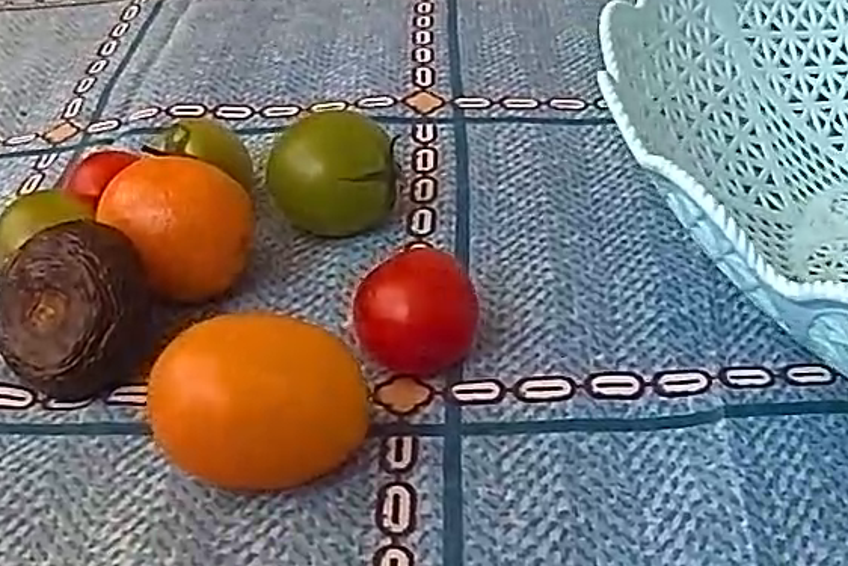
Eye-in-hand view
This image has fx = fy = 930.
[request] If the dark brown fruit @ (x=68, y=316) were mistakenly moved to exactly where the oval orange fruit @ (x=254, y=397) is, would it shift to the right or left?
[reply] right
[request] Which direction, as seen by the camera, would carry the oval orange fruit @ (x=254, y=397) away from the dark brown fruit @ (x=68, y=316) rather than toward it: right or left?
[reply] right
